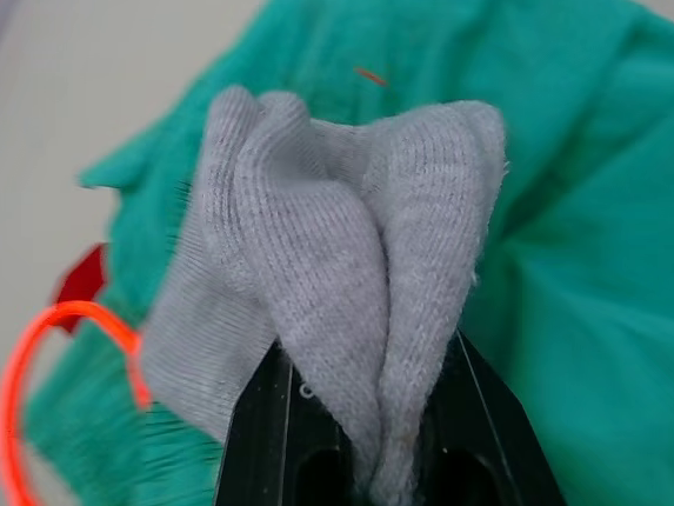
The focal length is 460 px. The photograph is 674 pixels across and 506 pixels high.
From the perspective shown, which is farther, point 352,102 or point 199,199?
point 352,102

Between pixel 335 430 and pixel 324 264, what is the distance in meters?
0.022

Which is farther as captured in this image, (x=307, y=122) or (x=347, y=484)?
(x=307, y=122)

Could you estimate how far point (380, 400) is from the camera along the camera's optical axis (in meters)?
0.061

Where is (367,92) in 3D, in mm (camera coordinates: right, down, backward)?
(10, -52, -149)

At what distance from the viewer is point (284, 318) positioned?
0.065m

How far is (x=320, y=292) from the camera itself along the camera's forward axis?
6.4cm

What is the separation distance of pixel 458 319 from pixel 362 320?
0.015 meters

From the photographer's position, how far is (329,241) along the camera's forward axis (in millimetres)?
69

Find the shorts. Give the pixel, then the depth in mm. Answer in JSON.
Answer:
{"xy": [569, 202], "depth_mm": 106}

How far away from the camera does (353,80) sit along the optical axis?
0.497 feet

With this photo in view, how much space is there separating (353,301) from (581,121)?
8.2 centimetres

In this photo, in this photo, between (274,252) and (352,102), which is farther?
(352,102)

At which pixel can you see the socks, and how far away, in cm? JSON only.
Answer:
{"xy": [334, 263], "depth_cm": 6.7}

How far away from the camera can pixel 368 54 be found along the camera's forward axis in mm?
150

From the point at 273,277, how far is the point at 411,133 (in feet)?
0.112

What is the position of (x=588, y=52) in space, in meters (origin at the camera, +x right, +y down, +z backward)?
(0.063, -0.050, -0.114)

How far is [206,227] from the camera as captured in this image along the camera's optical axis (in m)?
0.079

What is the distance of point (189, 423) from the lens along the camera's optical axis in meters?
0.096
